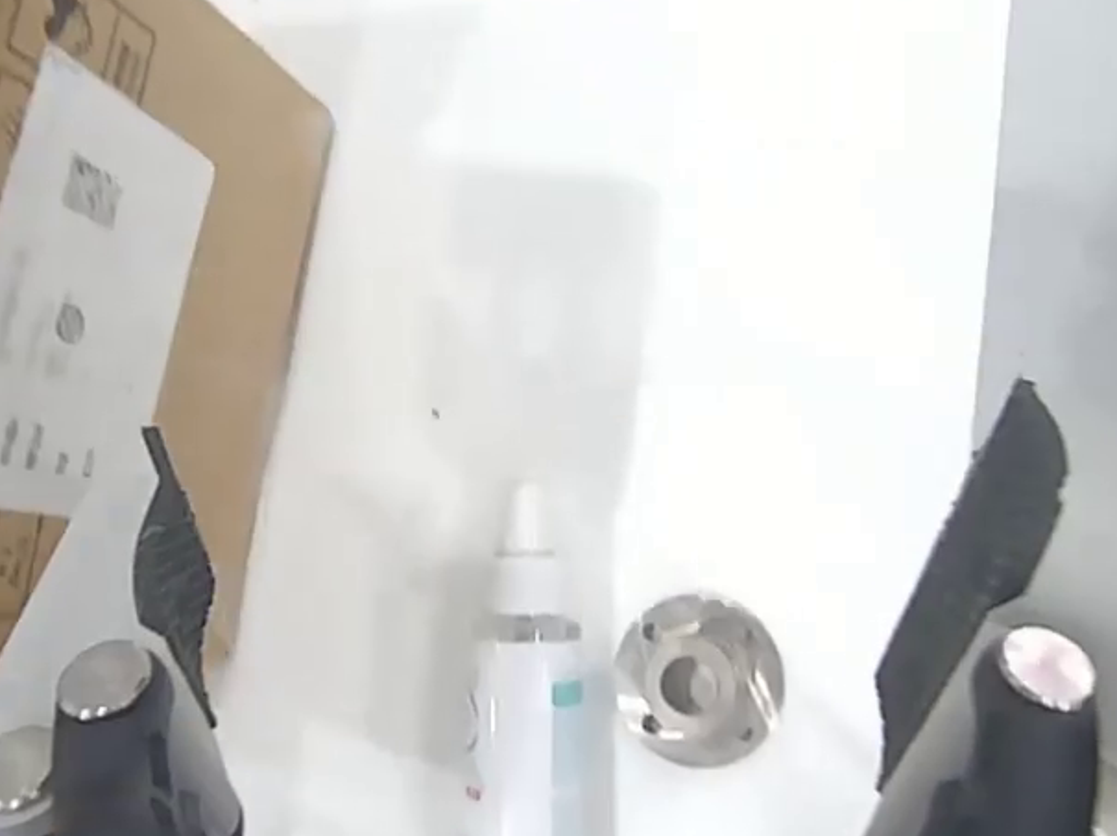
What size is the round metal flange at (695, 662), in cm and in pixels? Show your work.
Physical span ≈ 5.6 cm
Edges: (665, 598), (741, 759)
Span in the image = sqrt((741 - 665)^2 + (759 - 598)^2) = 178 px
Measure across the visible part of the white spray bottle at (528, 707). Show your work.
Physical span ≈ 3.5 cm
Edges: (474, 706), (585, 710)
Span in the image = sqrt((585 - 474)^2 + (710 - 706)^2) = 111 px
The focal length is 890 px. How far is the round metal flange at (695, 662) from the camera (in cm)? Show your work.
Distance from the camera = focal length * physical span / span in the image = 890 * 5.6 / 178 = 28.0 cm
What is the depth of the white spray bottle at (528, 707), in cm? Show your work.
Distance from the camera = focal length * physical span / span in the image = 890 * 3.5 / 111 = 28.1 cm
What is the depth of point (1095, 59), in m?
0.869
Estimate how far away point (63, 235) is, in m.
0.248
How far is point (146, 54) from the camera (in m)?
0.267
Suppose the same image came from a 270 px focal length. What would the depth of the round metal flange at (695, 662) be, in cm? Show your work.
Distance from the camera = focal length * physical span / span in the image = 270 * 5.6 / 178 = 8.5 cm
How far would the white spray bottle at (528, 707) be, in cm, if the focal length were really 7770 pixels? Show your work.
Distance from the camera = focal length * physical span / span in the image = 7770 * 3.5 / 111 = 245.0 cm
